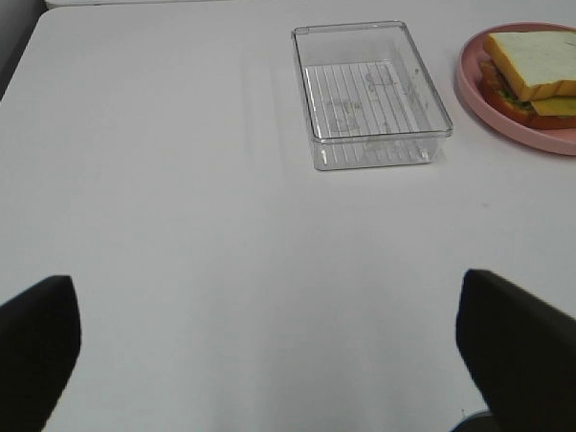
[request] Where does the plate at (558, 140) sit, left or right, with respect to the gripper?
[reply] right
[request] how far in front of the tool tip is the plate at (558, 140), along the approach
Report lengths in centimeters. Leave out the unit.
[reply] 34
